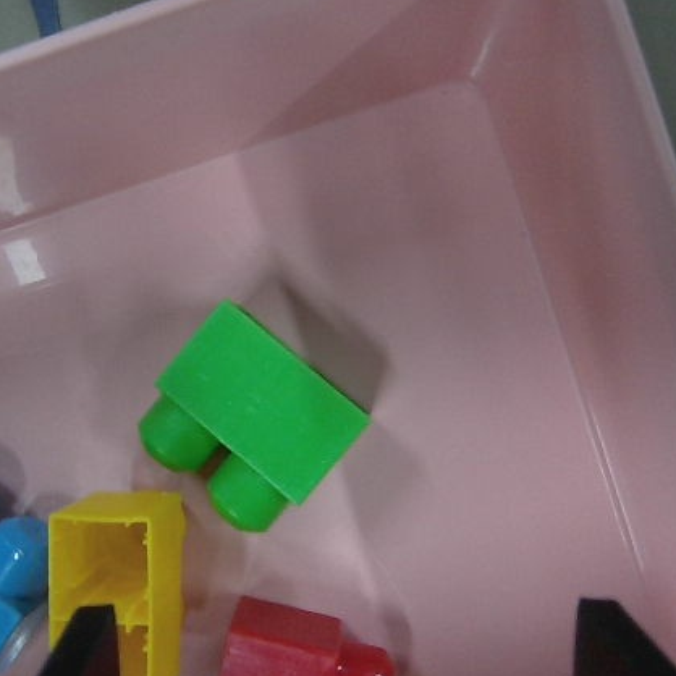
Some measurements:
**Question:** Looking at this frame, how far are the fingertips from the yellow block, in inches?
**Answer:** 4.3 inches

